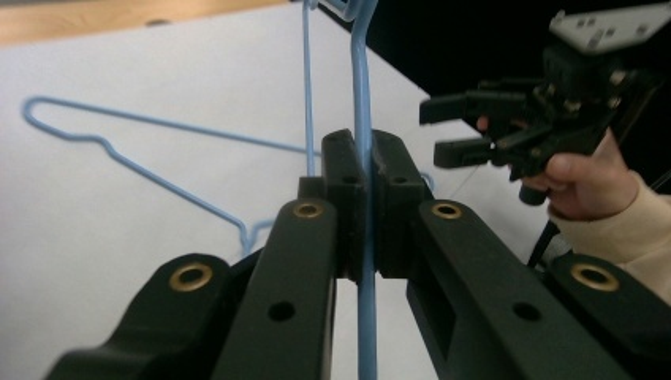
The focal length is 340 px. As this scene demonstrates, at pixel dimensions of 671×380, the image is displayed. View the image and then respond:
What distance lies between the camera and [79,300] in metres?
0.218

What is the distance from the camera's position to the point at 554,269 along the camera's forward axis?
0.064m

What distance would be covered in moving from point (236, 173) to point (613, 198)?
0.324 meters

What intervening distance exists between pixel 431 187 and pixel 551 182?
0.412ft

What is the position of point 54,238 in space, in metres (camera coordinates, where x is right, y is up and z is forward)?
(-0.194, -0.033, 0.235)

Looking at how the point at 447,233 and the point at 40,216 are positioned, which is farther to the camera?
the point at 40,216

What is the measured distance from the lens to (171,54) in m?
0.389

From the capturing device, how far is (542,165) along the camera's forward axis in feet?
0.828

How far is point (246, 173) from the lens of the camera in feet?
1.058

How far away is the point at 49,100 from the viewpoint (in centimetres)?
29.9

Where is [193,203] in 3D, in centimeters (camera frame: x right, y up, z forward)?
(-11.8, -1.1, 28.6)

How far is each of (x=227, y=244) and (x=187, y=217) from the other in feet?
0.129

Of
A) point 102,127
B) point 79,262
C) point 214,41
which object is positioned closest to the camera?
point 79,262

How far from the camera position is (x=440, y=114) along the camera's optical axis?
30.5 cm

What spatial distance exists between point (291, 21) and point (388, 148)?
19.41 inches

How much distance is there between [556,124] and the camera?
0.256m

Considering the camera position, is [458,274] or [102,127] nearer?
[458,274]

